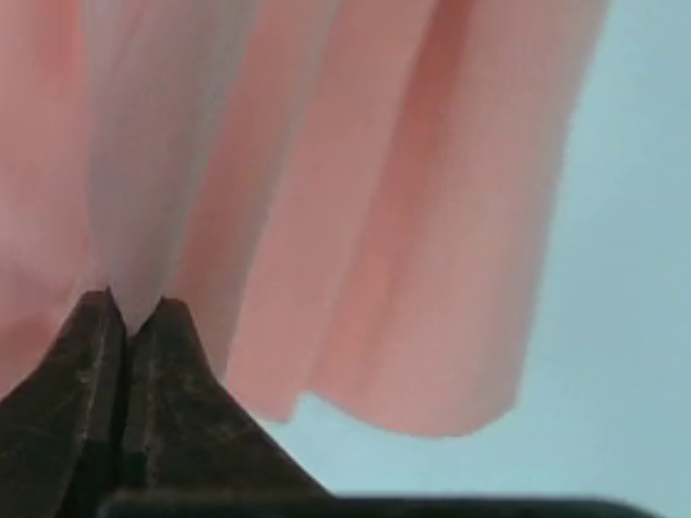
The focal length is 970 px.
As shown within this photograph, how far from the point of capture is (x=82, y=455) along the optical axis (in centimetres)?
8.2

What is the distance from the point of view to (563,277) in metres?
0.278

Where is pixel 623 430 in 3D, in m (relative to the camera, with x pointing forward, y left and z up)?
(0.302, -0.079, -0.050)

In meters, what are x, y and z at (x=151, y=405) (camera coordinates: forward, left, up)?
(0.094, 0.019, -0.014)

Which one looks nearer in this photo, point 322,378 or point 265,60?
point 265,60

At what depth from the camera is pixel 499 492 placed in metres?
0.309

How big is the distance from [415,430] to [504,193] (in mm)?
75

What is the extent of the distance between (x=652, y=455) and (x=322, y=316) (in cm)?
11.7

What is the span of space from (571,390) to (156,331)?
0.198m

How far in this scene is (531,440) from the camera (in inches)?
11.85

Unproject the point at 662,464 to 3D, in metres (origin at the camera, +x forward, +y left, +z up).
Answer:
(0.309, -0.092, -0.061)

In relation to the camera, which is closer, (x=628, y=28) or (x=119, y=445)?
(x=119, y=445)

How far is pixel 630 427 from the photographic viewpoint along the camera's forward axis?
0.992 feet

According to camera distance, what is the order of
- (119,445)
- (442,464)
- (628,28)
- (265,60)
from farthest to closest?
(442,464) → (628,28) → (265,60) → (119,445)

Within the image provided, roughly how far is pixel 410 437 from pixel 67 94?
0.139m

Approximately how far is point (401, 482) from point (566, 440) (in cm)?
5.0

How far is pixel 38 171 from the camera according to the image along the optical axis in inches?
8.76

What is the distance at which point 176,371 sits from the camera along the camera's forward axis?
0.105 metres

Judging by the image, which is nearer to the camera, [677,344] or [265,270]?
[265,270]

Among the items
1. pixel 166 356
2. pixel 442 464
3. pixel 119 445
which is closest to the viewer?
pixel 119 445

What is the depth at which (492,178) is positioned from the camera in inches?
9.76

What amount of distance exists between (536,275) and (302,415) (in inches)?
3.06

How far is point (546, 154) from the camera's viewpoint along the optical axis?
0.249m
